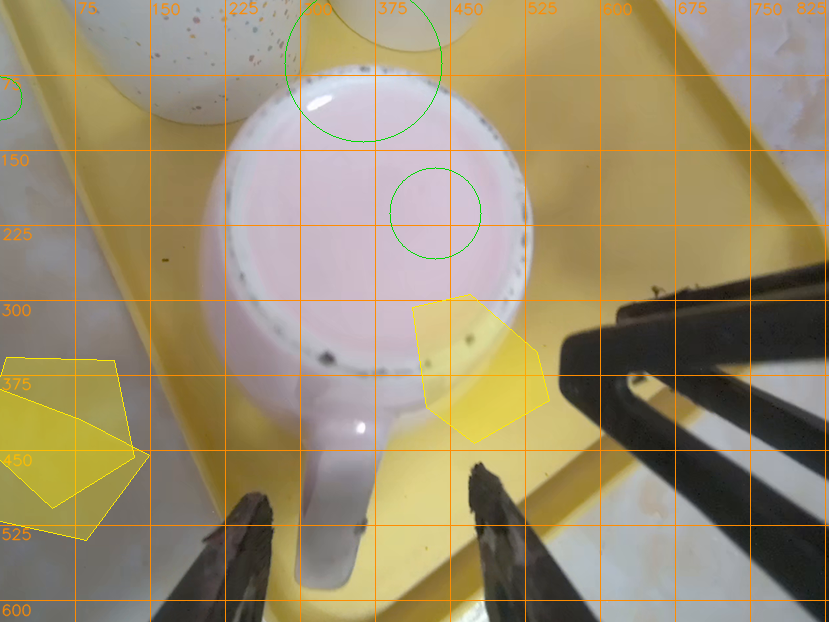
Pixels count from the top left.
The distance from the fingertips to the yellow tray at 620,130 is 199 millimeters.
